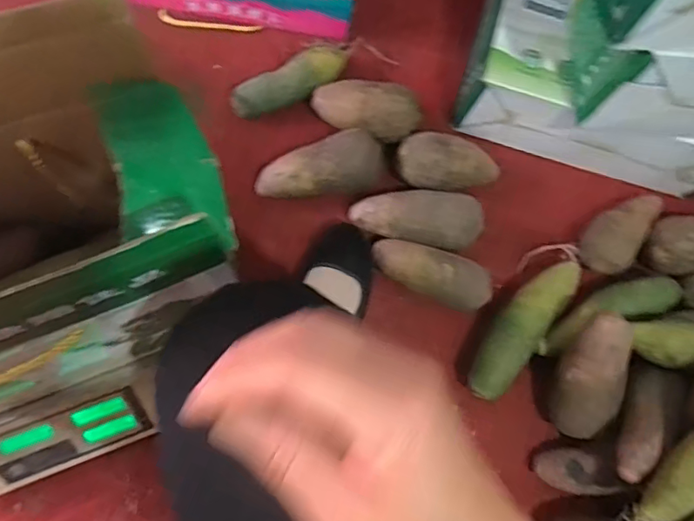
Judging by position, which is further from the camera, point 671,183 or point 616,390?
point 671,183

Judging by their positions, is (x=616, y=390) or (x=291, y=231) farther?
(x=291, y=231)

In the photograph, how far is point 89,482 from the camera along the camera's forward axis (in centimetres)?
63.1

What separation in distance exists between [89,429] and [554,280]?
60.1 centimetres

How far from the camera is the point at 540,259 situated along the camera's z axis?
30.08 inches

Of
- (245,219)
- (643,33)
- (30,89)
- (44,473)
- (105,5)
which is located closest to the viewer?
(105,5)

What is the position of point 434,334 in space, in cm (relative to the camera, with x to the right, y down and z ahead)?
(11.8, 10.0, 73.7)

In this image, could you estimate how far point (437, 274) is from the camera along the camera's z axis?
2.249 ft

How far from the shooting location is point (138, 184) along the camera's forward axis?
0.320 m

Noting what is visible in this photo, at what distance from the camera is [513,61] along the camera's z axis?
679mm

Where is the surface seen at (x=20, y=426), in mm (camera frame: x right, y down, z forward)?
(-363, 185, 575)

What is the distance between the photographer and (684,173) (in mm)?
753

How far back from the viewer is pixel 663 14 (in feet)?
1.594

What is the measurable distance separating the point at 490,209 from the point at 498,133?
10.5cm

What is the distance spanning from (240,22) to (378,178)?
319 mm

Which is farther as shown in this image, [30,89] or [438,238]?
[438,238]

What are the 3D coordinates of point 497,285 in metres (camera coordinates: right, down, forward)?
(0.209, 0.034, 0.768)

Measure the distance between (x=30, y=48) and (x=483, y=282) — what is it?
554 mm

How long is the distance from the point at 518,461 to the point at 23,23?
693 millimetres

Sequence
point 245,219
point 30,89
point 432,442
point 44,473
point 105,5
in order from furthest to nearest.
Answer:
point 245,219, point 44,473, point 30,89, point 105,5, point 432,442

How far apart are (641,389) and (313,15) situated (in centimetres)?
64.6

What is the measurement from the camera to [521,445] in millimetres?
707

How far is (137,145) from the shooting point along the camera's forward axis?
0.324 metres
